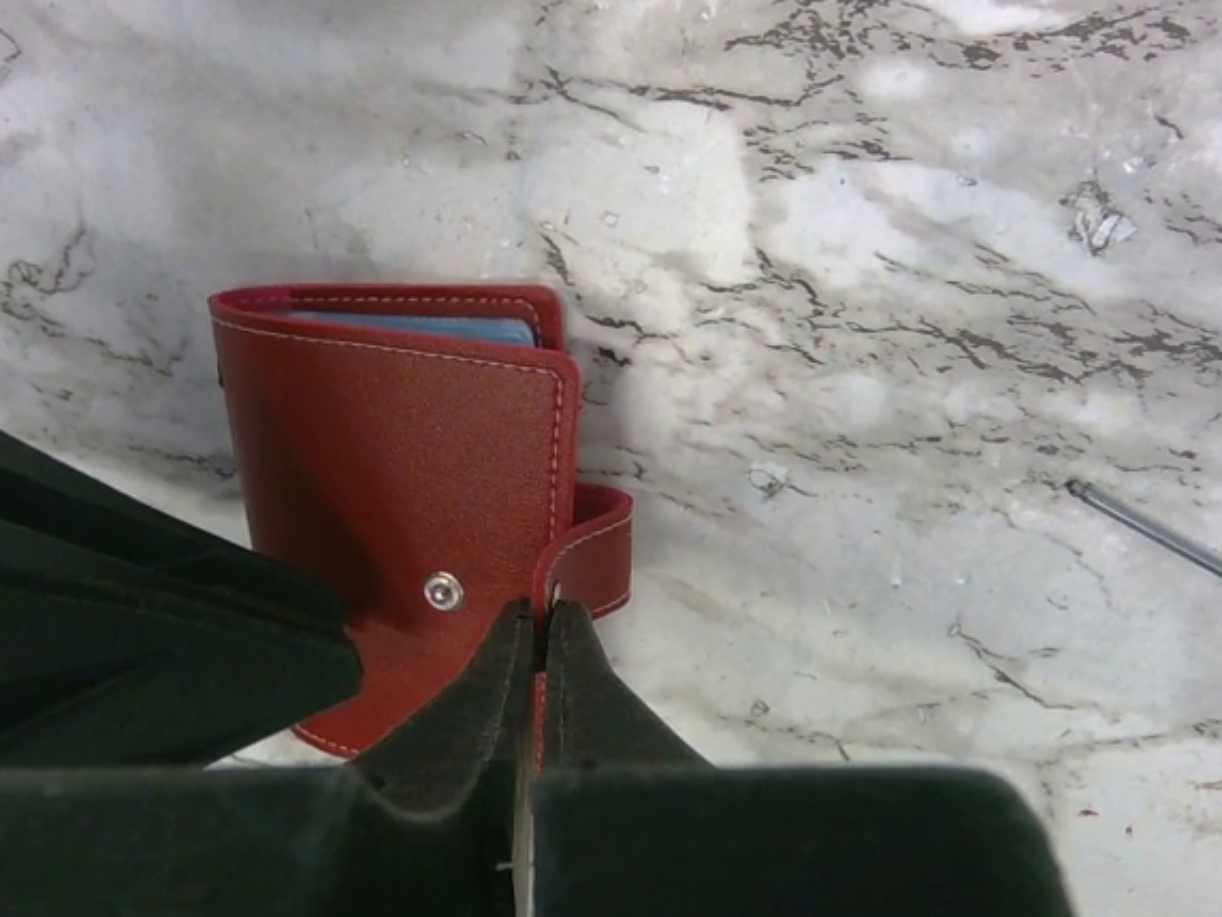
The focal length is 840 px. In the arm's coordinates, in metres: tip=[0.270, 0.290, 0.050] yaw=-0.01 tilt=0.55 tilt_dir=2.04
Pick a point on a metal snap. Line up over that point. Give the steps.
Metal snap: at (442, 589)
Where the gripper would land: (572, 588)
Gap right in the image: about -0.027 m
Gap up in the image: about -0.003 m
Image right, in the arm's axes = (cos(yaw), sin(yaw)) = (cos(-0.01), sin(-0.01)) = (1.000, -0.010)
Image up, in the arm's axes = (-sin(yaw), cos(yaw)) = (0.010, 1.000)
Move = gap right * image right + gap up * image up = -0.027 * (1.000, -0.010) + (-0.003) * (0.010, 1.000) = (-0.027, -0.003) m
Target = tip + move = (0.270, 0.290) + (-0.027, -0.003) = (0.243, 0.287) m
Length of the move = sqrt((-0.027)^2 + (-0.003)^2) = 0.027 m
Lined up already (within 0.02 m)? 0.027 >= 0.02, so no
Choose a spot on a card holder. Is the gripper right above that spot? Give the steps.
Card holder: at (404, 457)
Where the gripper would land: (572, 588)
Gap right in the image: about -0.032 m
Gap up in the image: about 0.025 m
Image right, in the arm's axes = (cos(yaw), sin(yaw)) = (cos(-0.01), sin(-0.01)) = (1.000, -0.010)
Image up, in the arm's axes = (-sin(yaw), cos(yaw)) = (0.010, 1.000)
Move = gap right * image right + gap up * image up = -0.032 * (1.000, -0.010) + 0.025 * (0.010, 1.000) = (-0.032, 0.025) m
Target = tip + move = (0.270, 0.290) + (-0.032, 0.025) = (0.238, 0.315) m
Length of the move = sqrt((-0.032)^2 + 0.025^2) = 0.041 m
Lined up (within 0.02 m)? 0.041 >= 0.02, so no
